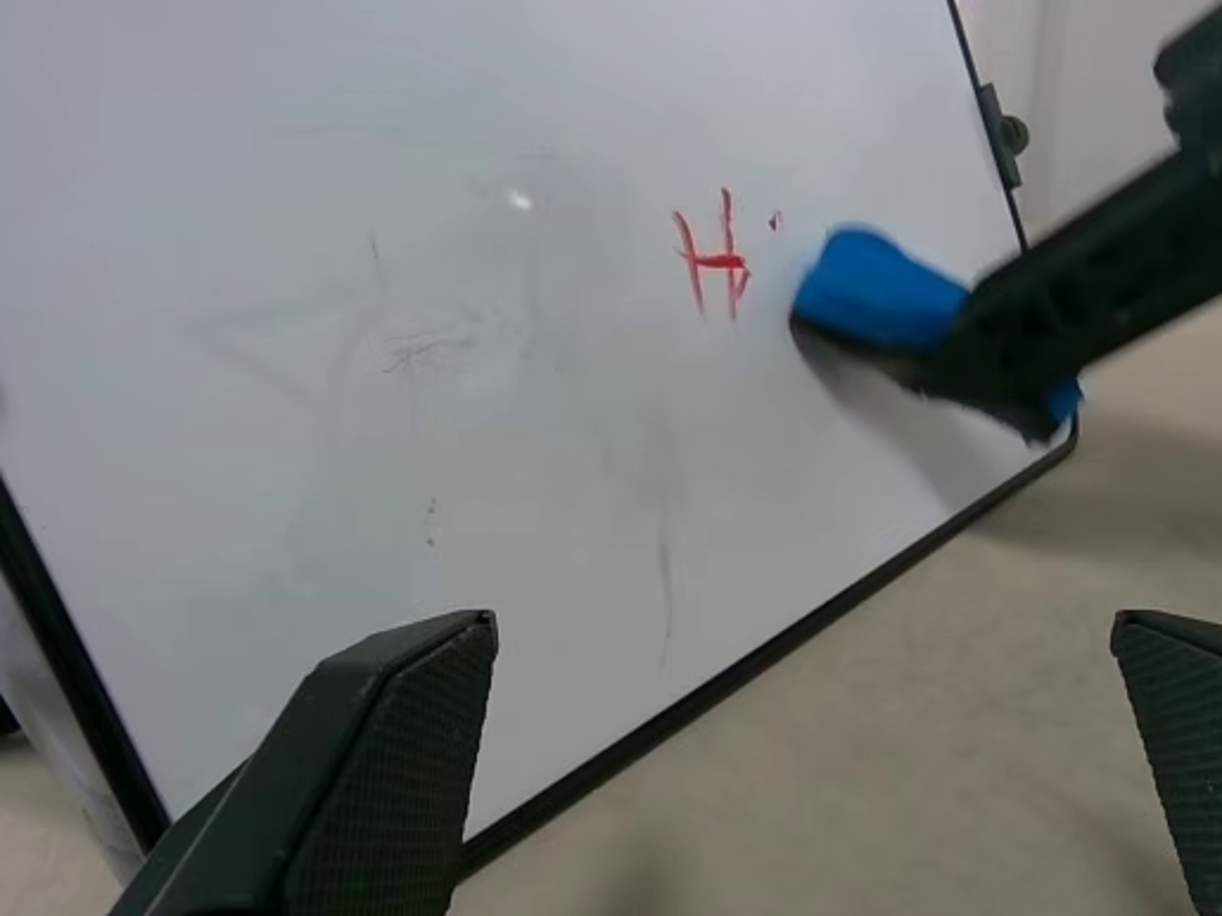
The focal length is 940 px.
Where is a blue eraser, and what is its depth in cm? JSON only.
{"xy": [874, 295], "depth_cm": 21.0}
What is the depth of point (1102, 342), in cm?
18.3
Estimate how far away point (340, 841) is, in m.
0.065
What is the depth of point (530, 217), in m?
0.171
